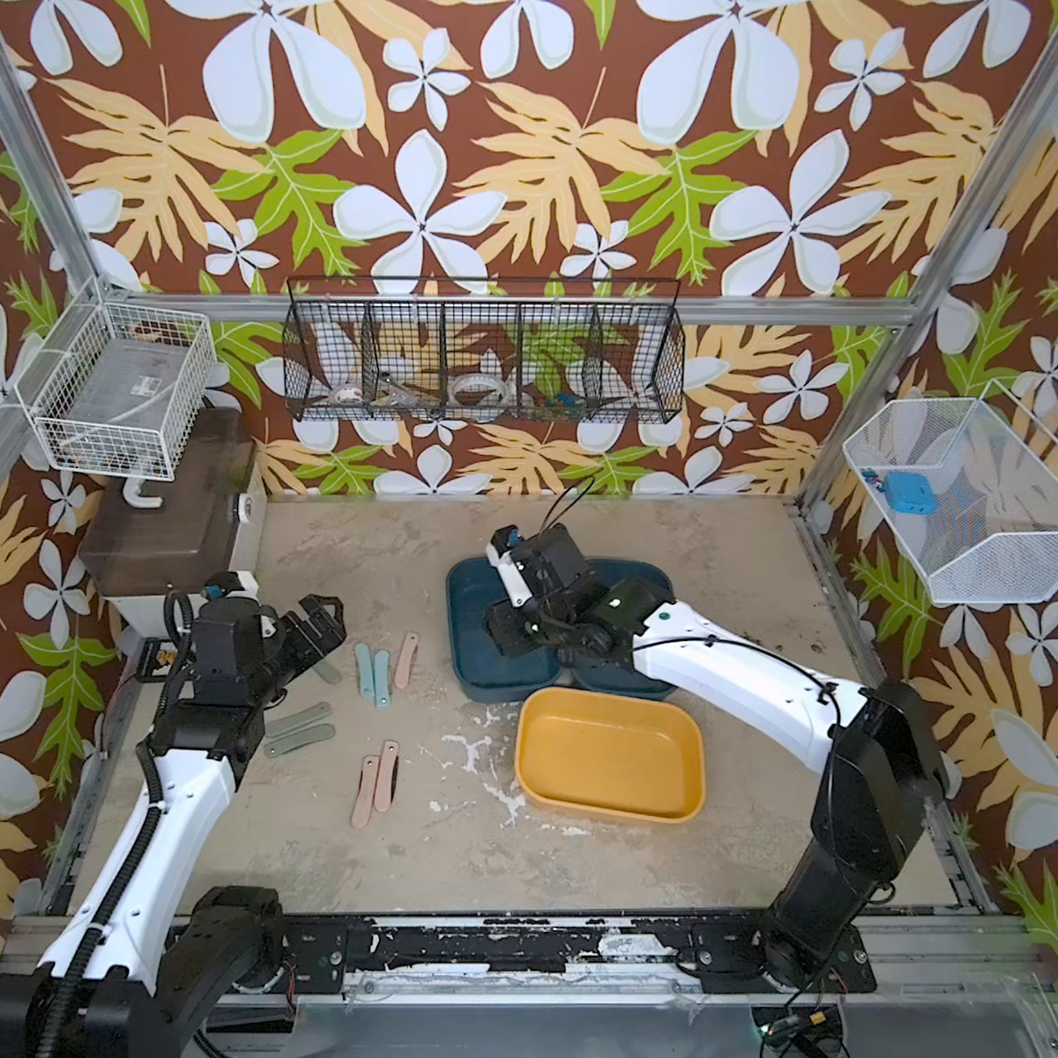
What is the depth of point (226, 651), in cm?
59.0
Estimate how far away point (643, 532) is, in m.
1.185
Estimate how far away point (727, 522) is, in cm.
122.0
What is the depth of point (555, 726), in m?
0.929
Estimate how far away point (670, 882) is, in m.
0.812
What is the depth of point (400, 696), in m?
0.965
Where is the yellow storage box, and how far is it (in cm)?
(598, 755), 91.2 cm
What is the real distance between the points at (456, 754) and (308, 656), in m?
0.301
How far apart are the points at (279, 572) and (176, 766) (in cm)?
62.4
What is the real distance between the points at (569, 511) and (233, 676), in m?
0.404
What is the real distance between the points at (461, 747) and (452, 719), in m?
0.045
